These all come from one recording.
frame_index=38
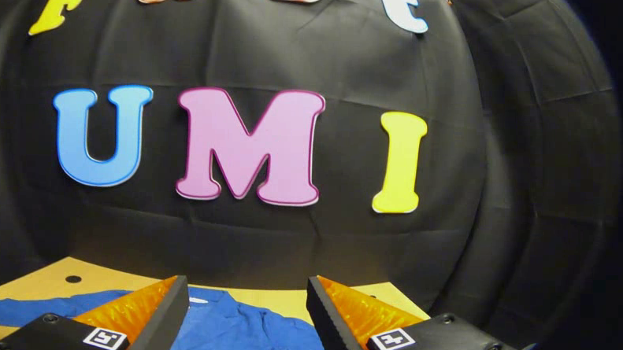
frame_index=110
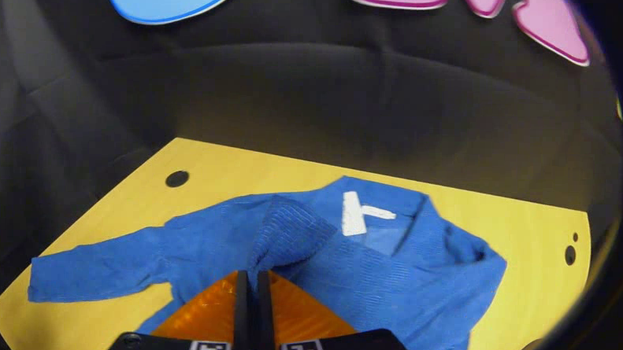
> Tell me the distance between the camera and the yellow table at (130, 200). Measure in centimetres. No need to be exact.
42cm.
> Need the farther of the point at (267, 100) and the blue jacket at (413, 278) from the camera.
The point at (267, 100).
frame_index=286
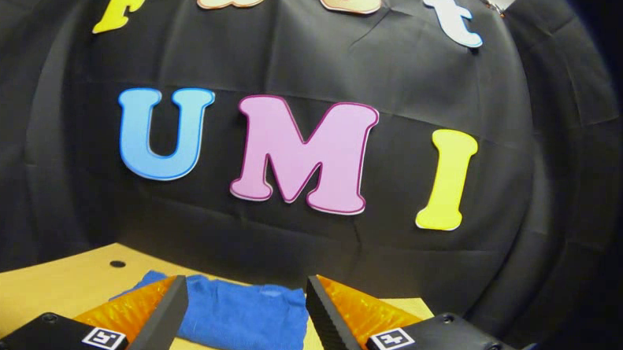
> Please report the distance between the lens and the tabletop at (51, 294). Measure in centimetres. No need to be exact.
27cm.
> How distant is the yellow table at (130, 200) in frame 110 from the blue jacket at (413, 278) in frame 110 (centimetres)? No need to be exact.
54cm.
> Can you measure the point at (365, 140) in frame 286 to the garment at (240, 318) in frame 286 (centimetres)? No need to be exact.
59cm.
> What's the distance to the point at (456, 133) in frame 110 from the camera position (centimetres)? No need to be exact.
35cm.
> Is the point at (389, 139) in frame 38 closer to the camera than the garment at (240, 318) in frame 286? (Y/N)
N.
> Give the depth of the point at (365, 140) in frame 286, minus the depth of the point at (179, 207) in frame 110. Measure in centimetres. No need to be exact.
22cm.
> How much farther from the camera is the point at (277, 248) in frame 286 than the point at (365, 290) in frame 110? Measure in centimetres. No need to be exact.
40cm.
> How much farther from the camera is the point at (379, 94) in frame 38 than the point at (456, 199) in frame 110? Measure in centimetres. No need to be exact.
25cm.
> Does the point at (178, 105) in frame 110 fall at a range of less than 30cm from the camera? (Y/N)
N.
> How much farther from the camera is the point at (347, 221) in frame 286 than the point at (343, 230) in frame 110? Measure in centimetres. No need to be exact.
29cm.
